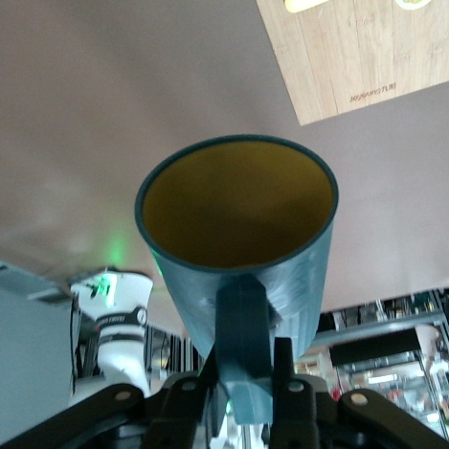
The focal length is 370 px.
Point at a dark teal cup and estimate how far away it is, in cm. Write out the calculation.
Position in the image: (235, 212)
Endpoints: (206, 140), (306, 349)
Size in pixels = √((306 − 206)² + (349 − 140)²) = 232 px
Real size ≈ 10.8 cm
Distance = focal length × real size / size in pixels = 370 × 10.8 / 232 = 17.2 cm
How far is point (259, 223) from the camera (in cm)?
19.0
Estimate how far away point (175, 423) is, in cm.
9.2
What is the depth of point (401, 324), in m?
1.96
